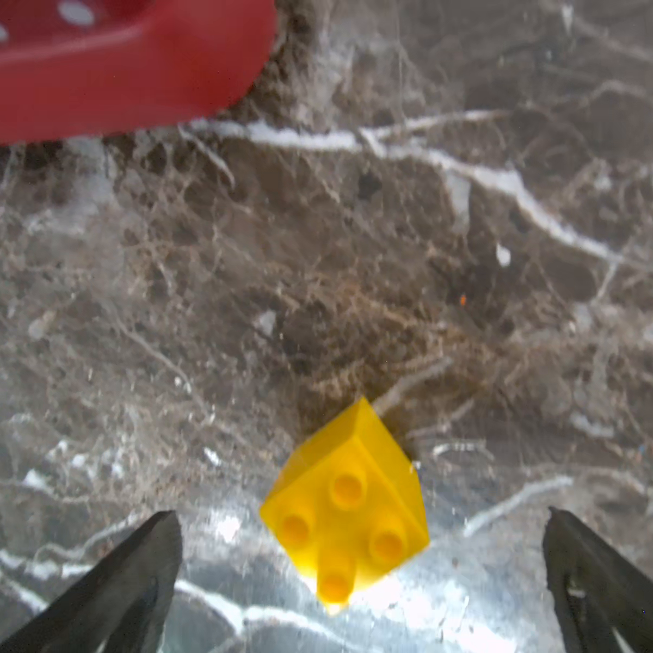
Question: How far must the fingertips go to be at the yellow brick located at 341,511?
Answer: 1.2 cm

